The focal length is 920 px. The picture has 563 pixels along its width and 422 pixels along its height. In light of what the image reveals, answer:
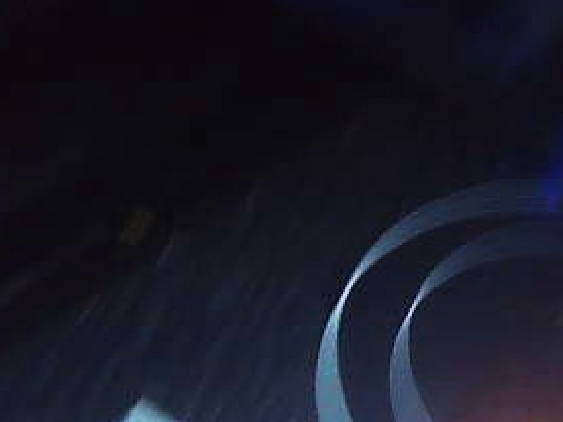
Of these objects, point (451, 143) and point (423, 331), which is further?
point (451, 143)

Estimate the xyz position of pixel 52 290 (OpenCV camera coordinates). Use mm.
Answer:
(-66, 24, 283)

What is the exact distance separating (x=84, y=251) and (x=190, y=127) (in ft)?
0.199

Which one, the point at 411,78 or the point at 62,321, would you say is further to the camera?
the point at 411,78

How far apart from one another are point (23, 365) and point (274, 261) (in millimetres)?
79

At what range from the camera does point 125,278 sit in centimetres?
28.7

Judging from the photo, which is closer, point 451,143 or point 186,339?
point 186,339

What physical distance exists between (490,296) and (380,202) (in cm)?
5.3

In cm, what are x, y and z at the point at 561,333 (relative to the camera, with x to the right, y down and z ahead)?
(8.7, 3.8, 27.8)

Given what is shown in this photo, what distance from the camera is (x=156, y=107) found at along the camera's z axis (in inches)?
12.32

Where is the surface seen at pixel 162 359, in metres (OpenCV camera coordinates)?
(-0.033, 0.042, 0.266)

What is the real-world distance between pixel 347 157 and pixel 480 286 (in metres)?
0.073

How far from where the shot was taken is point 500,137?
348 mm

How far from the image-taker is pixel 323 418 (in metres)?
0.253

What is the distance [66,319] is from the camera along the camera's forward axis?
0.275 metres

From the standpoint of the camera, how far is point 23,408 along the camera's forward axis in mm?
255

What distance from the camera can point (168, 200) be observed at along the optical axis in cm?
31.1

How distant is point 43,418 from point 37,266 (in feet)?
0.167

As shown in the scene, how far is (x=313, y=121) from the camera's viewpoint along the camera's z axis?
0.347 meters

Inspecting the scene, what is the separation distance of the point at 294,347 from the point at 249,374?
0.016 metres

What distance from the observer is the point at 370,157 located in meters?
0.335
